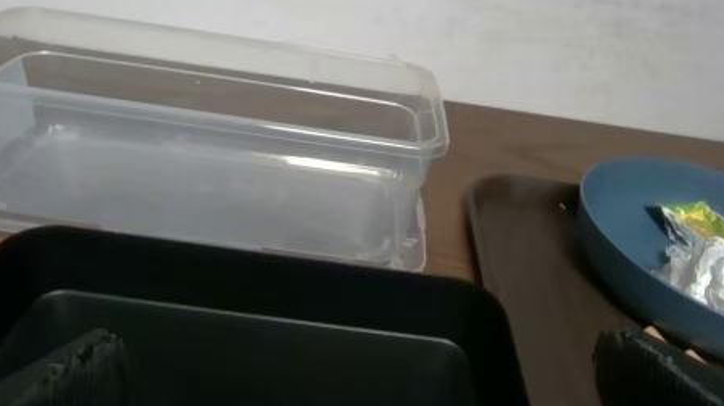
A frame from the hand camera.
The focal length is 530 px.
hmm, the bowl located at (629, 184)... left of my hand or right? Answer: right
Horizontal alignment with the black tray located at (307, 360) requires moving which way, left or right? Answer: left
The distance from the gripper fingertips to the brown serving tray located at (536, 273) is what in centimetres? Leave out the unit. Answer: 31.0
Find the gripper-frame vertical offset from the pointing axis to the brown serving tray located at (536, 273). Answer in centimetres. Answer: down by 15.9
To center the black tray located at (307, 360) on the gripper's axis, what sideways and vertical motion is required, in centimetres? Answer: left by 2.7 / down by 14.7
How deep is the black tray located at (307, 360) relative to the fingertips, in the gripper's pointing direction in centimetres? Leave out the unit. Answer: 14.0
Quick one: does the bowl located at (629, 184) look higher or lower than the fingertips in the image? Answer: higher
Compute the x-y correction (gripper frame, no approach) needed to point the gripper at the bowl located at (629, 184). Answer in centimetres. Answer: right by 23.1 / down by 13.4
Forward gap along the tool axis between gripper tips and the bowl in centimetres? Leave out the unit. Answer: 32.3
